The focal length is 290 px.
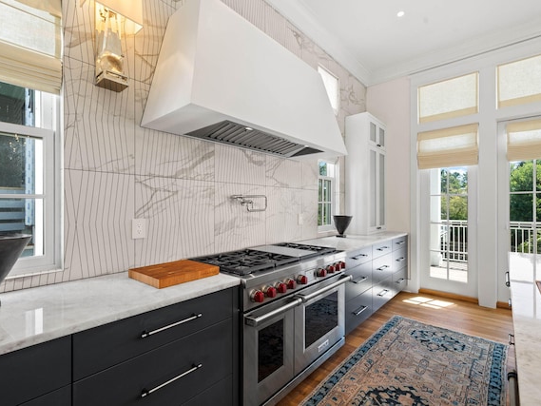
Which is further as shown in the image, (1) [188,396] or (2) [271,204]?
(2) [271,204]

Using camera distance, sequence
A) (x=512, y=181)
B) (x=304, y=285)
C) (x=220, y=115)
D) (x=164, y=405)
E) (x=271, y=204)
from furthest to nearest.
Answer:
(x=512, y=181) > (x=271, y=204) > (x=304, y=285) > (x=220, y=115) > (x=164, y=405)

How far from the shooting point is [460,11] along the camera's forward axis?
289cm

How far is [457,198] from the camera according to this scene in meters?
3.63

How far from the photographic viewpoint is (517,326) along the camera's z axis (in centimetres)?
86

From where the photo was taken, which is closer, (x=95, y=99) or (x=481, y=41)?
(x=95, y=99)

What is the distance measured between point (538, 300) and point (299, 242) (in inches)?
77.3

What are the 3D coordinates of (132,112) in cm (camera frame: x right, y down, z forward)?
(-81, -53, 172)

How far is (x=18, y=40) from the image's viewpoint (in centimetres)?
137

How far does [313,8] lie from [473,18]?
5.74 ft

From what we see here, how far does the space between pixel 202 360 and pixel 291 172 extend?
1.96 metres

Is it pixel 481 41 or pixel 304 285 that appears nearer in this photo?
pixel 304 285

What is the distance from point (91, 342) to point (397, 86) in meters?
4.46

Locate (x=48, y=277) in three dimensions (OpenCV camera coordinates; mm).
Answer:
(-1063, 355, 1411)

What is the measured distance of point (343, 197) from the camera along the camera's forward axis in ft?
12.2

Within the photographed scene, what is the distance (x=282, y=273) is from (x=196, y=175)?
91cm

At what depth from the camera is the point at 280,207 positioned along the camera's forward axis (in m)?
2.79

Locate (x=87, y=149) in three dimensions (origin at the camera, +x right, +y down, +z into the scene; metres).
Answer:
(-0.96, -0.28, 1.55)

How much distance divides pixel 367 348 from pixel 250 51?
8.08 ft

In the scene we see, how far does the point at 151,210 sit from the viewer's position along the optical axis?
1803 millimetres

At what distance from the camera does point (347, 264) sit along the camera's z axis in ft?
8.08

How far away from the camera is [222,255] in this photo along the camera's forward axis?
2.10 meters

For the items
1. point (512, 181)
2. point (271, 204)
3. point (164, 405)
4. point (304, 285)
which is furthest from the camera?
point (512, 181)
